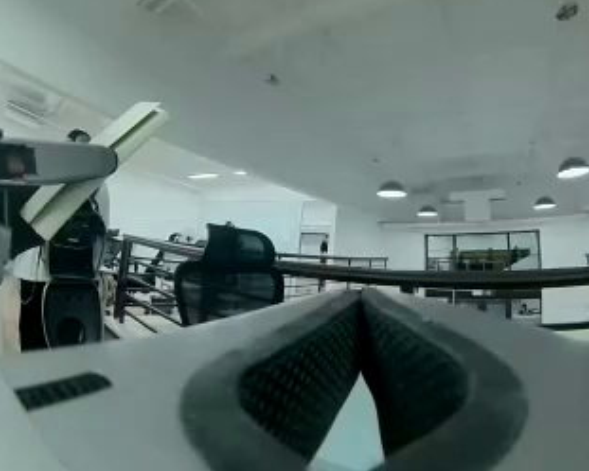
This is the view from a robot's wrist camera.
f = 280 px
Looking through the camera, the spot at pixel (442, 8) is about 194 cm away.
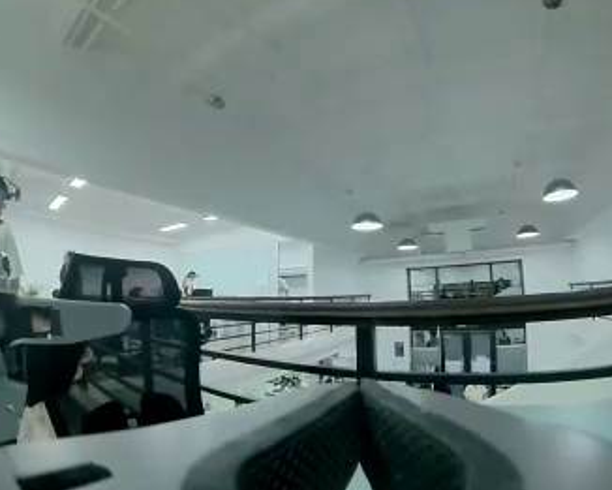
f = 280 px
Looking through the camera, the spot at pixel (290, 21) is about 226 cm away.
